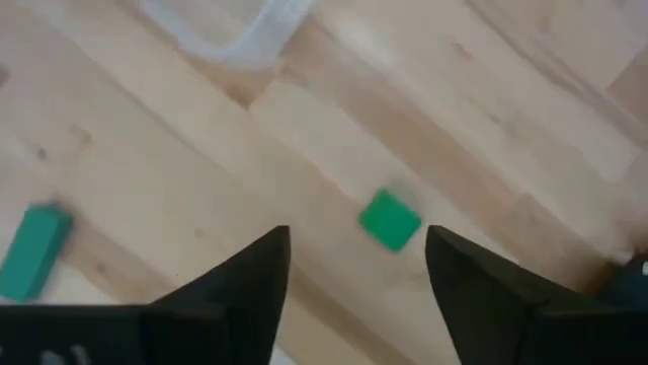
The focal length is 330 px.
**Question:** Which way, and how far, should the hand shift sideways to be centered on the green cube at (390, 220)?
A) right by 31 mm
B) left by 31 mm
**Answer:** A

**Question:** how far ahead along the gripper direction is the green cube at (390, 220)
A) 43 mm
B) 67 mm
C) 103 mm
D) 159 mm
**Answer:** C

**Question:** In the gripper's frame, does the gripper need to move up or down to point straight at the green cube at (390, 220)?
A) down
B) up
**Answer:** A

